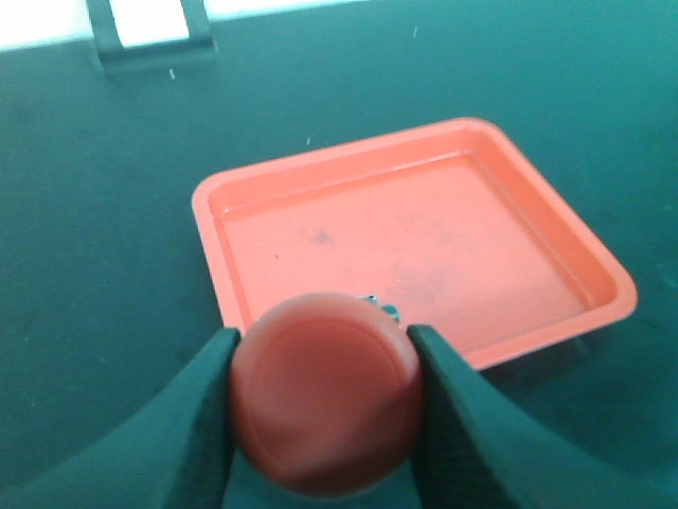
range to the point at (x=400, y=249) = 49.4 centimeters
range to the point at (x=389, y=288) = 46.5 centimeters
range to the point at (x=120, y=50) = 67.3 centimeters
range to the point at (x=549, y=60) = 71.4 centimeters
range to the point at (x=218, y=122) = 61.8 centimeters
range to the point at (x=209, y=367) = 10.0 centimeters
